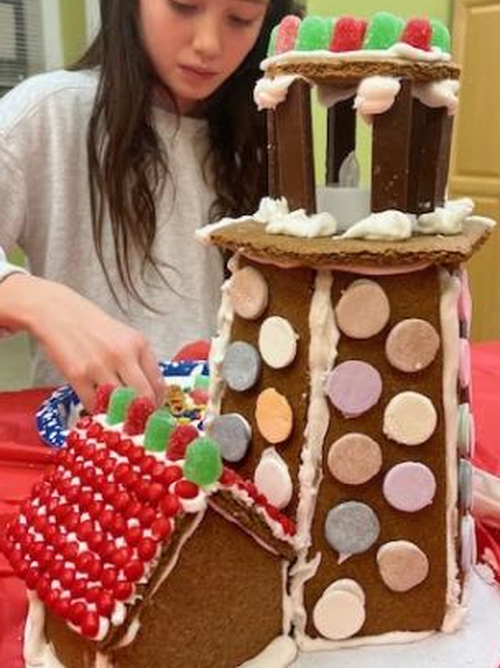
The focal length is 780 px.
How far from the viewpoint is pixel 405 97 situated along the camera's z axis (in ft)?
1.63

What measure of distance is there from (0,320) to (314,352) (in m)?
0.40

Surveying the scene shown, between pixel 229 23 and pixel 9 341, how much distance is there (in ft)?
7.82

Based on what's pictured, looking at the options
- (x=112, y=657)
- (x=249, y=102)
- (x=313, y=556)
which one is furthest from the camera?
(x=249, y=102)

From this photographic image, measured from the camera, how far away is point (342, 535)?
22.2 inches

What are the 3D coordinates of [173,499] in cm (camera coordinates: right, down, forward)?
(-5, 10, 48)

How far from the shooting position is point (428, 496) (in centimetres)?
56

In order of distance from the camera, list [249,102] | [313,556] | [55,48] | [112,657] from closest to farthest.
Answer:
[112,657], [313,556], [249,102], [55,48]

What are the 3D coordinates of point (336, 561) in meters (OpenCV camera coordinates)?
(0.06, 0.17, 0.58)

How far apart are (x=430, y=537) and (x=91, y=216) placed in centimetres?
77

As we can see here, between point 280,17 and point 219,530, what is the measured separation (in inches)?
30.8

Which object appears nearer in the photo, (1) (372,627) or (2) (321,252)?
(2) (321,252)

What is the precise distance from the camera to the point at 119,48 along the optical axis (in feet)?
3.39

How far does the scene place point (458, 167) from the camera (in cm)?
258

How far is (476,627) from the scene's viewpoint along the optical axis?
0.60 m

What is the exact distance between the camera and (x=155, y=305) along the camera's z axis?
1.21 meters

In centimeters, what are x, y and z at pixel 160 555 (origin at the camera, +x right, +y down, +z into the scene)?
(-5, 13, 48)

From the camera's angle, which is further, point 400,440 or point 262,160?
point 262,160

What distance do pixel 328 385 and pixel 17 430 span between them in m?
0.51

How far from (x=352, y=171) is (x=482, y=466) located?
0.41m

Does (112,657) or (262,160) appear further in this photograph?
(262,160)

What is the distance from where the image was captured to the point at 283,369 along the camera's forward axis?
0.55 meters

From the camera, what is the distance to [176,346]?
121 centimetres
